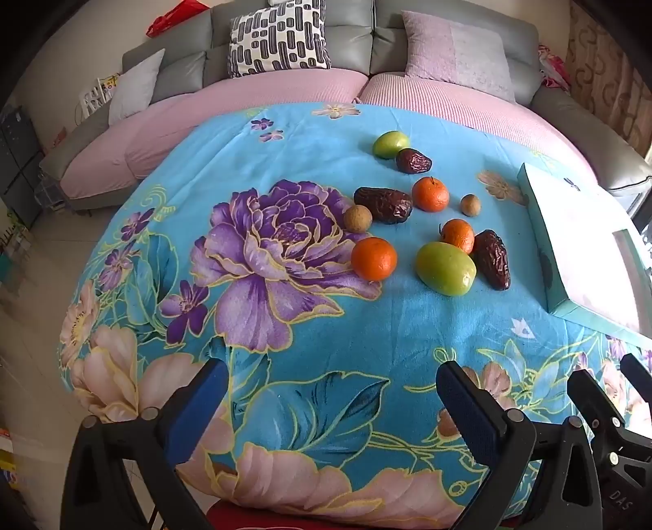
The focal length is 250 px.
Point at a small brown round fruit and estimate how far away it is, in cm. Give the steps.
Location: (358, 217)
Opposite edges: (344, 219), (372, 219)
Apparent size = 372 - 344 = 28 px
Real size ≈ 2.5 cm
Distance = focal length * real size / apparent size = 250 * 2.5 / 28 = 22.3 cm
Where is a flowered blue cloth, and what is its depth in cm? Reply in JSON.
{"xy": [225, 258], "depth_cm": 21.1}
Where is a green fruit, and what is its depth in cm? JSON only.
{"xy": [444, 267], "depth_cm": 17.1}
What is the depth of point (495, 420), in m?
0.060
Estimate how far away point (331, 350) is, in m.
0.168
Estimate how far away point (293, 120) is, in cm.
35.8
